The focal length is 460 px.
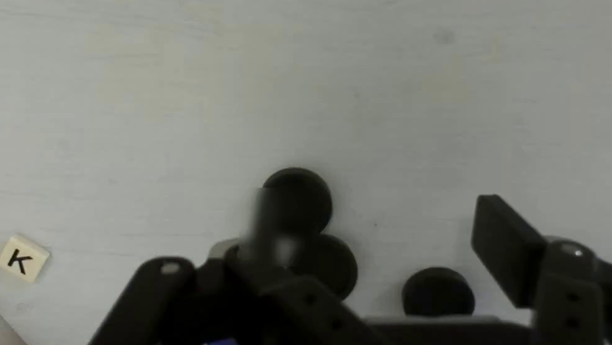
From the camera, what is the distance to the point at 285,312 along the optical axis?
91 millimetres

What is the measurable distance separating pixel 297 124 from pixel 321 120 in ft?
0.033

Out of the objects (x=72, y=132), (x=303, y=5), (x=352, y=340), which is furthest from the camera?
(x=72, y=132)

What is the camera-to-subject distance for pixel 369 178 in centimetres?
19.2

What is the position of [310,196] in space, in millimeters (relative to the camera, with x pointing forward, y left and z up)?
(189, -2, -10)

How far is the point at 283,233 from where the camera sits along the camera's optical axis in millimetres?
195

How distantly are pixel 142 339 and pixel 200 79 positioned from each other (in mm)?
114

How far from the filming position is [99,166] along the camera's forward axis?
0.196 m

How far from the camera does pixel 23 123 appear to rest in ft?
0.624

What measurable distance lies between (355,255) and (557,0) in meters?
0.127

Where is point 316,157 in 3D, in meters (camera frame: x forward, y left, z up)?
(0.190, -0.004, 0.006)

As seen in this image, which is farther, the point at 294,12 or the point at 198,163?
the point at 198,163

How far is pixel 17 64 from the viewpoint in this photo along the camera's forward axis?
18.1 cm

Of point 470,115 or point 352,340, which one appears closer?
point 352,340

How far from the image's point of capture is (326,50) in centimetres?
17.3

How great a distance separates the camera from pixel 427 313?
0.665 feet

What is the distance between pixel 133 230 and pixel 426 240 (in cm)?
13.2
